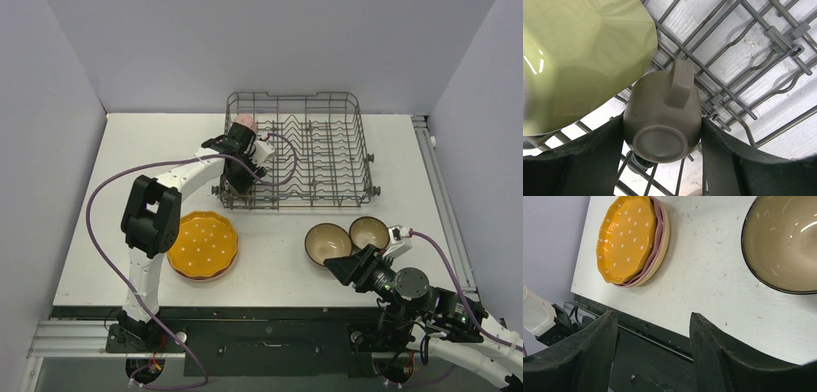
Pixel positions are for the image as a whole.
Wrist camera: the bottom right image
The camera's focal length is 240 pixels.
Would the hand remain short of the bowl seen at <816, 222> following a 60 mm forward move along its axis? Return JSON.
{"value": true}
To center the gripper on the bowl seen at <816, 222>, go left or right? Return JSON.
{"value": "right"}
